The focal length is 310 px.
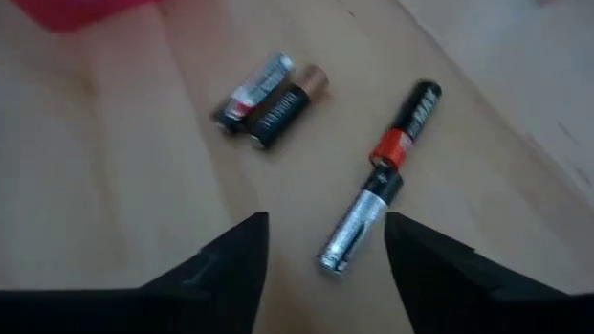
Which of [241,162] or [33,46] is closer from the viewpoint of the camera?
[241,162]

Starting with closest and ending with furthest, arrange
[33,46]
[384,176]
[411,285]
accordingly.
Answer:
[411,285], [384,176], [33,46]

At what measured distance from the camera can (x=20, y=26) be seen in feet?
0.669

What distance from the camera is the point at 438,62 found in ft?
0.552

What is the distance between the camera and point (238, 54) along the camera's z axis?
0.180 metres

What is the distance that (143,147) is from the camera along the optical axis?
15.6cm

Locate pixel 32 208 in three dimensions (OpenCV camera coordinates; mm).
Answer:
(-126, 20, 146)

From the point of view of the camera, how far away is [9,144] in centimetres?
16.3

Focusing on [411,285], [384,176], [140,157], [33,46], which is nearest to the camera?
[411,285]

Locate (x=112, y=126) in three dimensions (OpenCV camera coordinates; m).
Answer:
(-0.098, -0.021, 0.163)

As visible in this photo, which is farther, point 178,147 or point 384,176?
point 178,147

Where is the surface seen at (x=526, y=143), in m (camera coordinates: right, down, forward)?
(0.108, -0.011, 0.144)

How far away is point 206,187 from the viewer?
0.475 feet

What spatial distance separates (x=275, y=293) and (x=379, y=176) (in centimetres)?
6.3

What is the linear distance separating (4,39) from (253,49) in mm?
165

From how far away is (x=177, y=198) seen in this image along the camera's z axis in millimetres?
143

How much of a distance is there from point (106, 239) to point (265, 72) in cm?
10.8

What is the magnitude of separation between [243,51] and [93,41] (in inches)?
3.84

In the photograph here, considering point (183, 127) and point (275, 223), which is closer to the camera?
point (275, 223)

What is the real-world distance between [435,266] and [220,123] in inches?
4.41

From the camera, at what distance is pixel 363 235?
12.4 centimetres

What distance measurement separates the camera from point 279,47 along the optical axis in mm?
180

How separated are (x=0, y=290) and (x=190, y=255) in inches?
3.37
